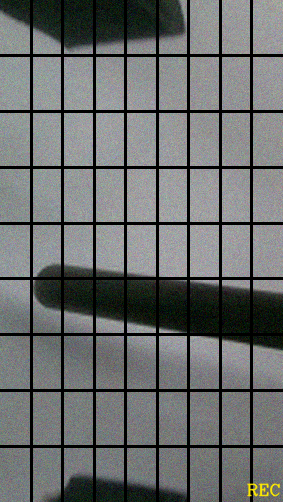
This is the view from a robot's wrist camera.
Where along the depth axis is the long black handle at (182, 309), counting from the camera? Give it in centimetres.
12 centimeters
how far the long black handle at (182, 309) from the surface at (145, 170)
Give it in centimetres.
11 centimeters
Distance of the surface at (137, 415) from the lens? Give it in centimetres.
24 centimeters
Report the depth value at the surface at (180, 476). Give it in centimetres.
26 centimeters
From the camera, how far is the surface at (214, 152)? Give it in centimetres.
25 centimeters
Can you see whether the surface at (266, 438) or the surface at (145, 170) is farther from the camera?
The surface at (266, 438)
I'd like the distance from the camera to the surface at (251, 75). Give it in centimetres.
26 centimeters
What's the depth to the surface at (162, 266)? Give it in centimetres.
24 centimeters
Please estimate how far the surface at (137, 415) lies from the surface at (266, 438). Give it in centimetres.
11 centimeters
